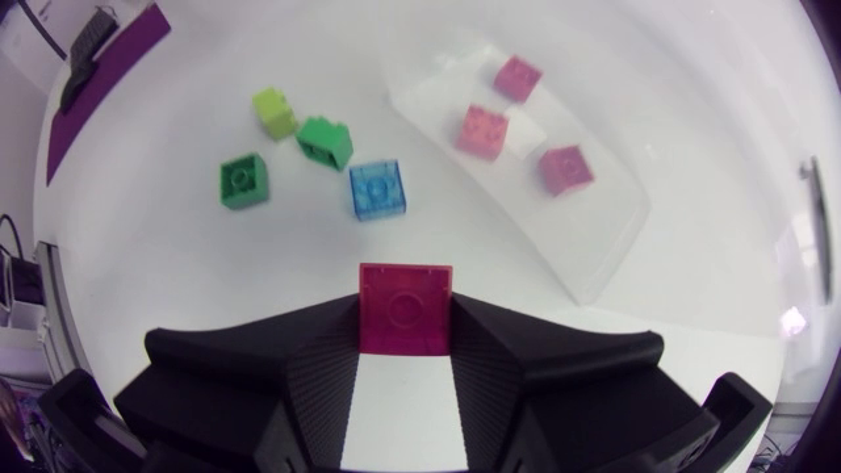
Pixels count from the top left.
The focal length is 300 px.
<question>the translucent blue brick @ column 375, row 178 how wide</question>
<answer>For the translucent blue brick @ column 375, row 178, the width is 3.0 centimeters.</answer>
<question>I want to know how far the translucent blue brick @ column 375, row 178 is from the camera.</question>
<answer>The scene depth at the translucent blue brick @ column 375, row 178 is 18.6 centimeters.</answer>
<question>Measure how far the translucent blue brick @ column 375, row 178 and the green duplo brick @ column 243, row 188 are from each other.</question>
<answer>The distance separating the translucent blue brick @ column 375, row 178 and the green duplo brick @ column 243, row 188 is roughly 9.5 centimeters.</answer>
